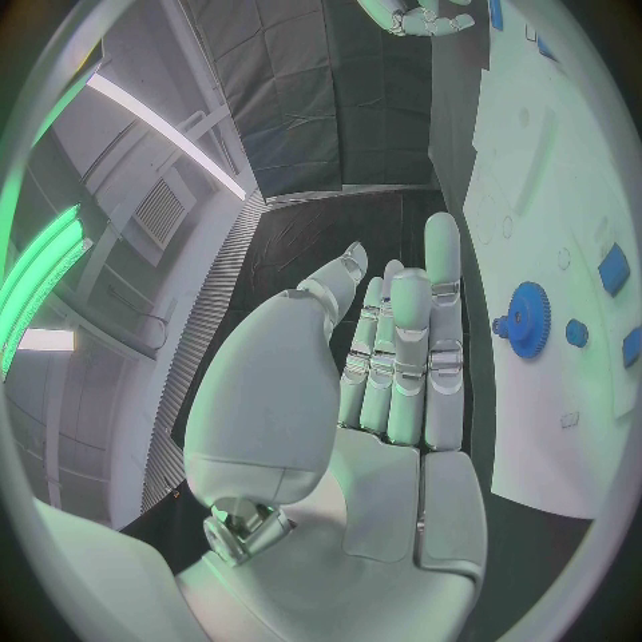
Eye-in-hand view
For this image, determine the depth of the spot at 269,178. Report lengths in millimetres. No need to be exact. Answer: ~1084 mm
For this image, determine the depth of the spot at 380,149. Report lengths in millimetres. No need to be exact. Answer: ~872 mm
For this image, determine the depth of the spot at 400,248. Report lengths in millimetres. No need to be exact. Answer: ~848 mm
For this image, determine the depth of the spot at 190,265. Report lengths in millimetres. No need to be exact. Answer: ~1519 mm
